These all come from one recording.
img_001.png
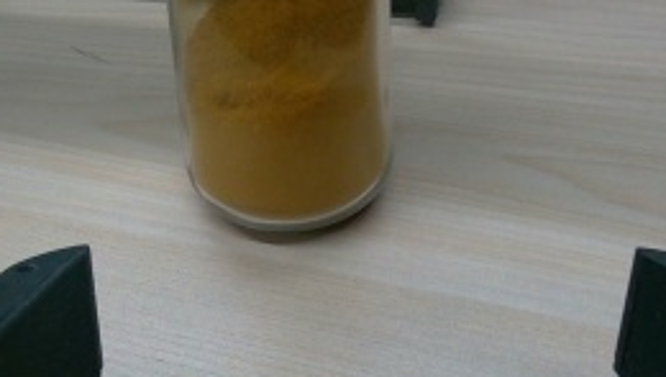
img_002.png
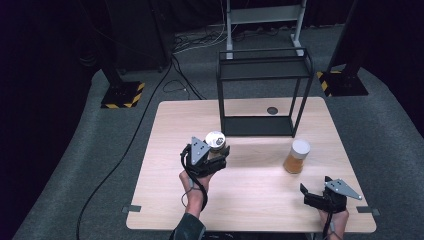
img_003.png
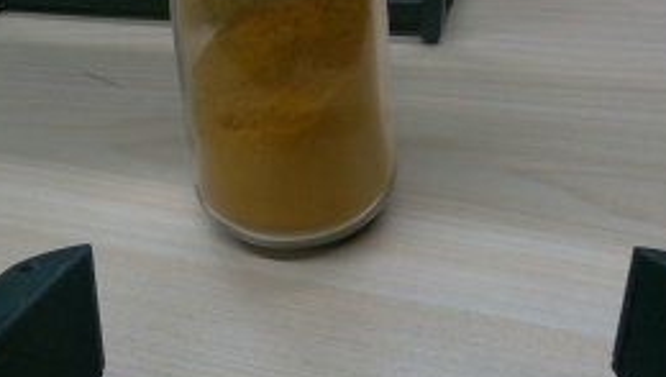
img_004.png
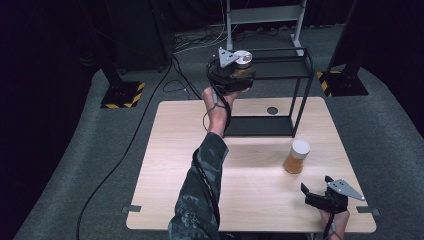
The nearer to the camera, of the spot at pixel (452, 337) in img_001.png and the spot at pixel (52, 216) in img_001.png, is the spot at pixel (452, 337) in img_001.png.
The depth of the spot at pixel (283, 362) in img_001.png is 0.188 m.
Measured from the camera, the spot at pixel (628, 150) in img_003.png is 0.293 m away.
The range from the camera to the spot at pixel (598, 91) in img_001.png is 0.331 m.
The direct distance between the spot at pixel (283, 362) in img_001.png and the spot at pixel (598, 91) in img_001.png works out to 0.249 m.
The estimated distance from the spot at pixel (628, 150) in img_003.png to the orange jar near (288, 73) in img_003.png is 0.193 m.
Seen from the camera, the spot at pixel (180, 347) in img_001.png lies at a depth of 0.192 m.
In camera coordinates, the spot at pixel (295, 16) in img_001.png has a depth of 0.188 m.
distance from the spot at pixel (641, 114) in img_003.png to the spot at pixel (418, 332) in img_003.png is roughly 0.204 m
